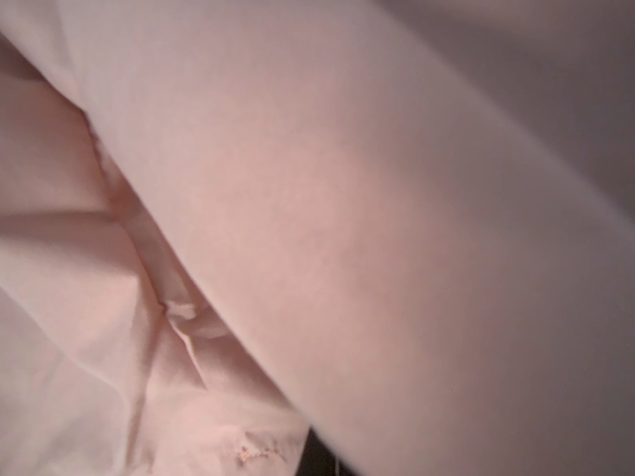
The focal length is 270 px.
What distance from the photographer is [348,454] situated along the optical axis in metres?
0.068

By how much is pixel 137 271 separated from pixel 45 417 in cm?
8.8

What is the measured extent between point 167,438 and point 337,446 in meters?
0.079

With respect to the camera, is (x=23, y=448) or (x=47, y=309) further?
(x=23, y=448)

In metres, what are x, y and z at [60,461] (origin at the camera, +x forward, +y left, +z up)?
(0.125, 0.116, -0.094)

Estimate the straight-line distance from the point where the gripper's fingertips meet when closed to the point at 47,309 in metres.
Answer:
0.104

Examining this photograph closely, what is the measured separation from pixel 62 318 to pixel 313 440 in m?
0.098

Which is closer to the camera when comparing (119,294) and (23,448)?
(119,294)

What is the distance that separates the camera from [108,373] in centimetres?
10.5

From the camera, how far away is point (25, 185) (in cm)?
9.4

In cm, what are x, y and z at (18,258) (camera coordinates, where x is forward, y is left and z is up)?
(9.3, 9.7, -0.6)

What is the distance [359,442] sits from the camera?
81 mm

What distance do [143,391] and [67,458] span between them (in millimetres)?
61

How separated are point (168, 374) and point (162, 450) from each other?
0.034 meters

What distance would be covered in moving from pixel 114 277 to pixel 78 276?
1.1 centimetres

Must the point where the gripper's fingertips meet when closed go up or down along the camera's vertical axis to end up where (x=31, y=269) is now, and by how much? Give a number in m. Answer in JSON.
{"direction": "up", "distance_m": 0.043}

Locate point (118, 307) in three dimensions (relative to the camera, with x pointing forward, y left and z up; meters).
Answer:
(0.100, 0.071, -0.024)

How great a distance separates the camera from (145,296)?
3.98 inches

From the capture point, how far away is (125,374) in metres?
0.102

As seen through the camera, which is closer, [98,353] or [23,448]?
[98,353]

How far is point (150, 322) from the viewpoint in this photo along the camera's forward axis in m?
0.102

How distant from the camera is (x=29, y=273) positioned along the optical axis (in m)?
0.095

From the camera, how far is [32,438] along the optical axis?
12.5 centimetres

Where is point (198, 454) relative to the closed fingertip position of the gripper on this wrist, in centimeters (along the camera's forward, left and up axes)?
(1.4, 5.2, -2.7)
